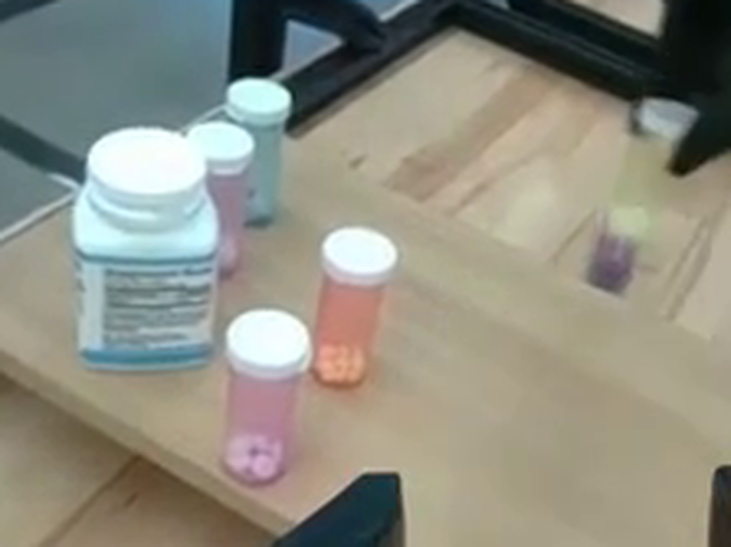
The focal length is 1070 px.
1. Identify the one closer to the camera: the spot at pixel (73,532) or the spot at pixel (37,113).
spot at pixel (73,532)
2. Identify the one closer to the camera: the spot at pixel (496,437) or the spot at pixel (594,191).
spot at pixel (496,437)
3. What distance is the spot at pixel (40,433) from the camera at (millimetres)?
433
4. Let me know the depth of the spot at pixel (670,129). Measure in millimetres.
453
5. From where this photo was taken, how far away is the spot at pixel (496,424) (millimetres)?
412
